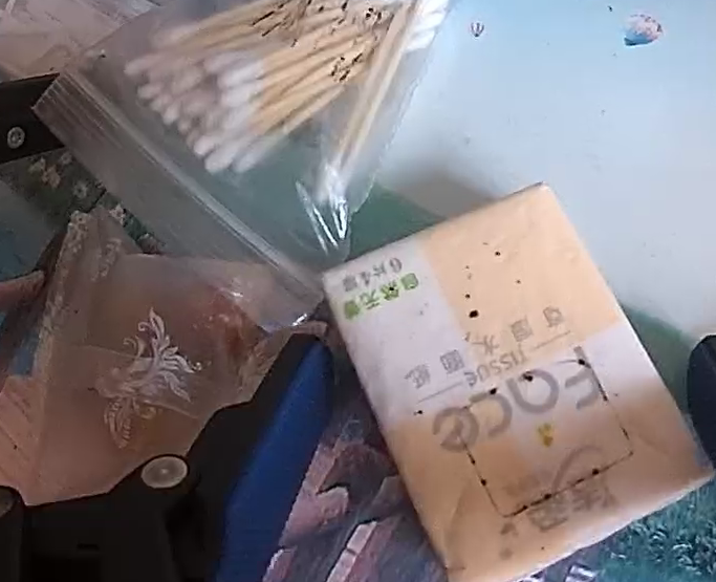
(1) What's the depth of the spot at pixel 710,402 in this frame (cm)?
Solution: 9.5 centimetres
(2) What is the depth value of the yellow tissue packet at 510,376 (cm)?
Solution: 10.3 centimetres
(3) Which is nearer to us in this shot, the spot at pixel 29,308 or the spot at pixel 469,540?
Solution: the spot at pixel 469,540
(4) The spot at pixel 551,535 further away than the spot at pixel 62,101? True or false?
Solution: false
(5) What's the z-distance of the spot at pixel 608,272 from the camera (cm)?
Solution: 12.8 centimetres
(6) how far is the spot at pixel 62,101 from the yellow tissue packet at 510,376 in real life
(Unit: cm)
Solution: 11.4 centimetres
(7) please estimate depth for the spot at pixel 547,347
(Unit: cm)
Solution: 10.3 centimetres
